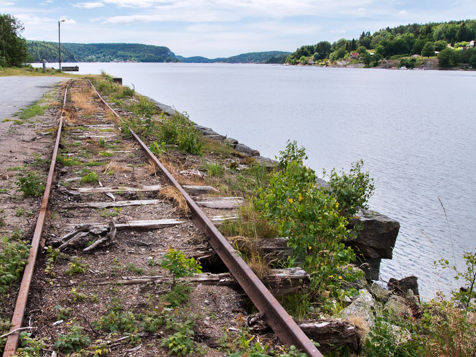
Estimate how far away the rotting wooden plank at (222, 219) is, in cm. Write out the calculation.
Edge pixels: (210, 219), (238, 217)
True size ≈ 35.1 cm
Size in pixels = sqrt((238 - 210)^2 + (219 - 217)^2) = 28 px
Focal length ≈ 450 px
Depth = focal length * true size / size in pixels = 450 * 35.1 / 28 = 564.1 cm
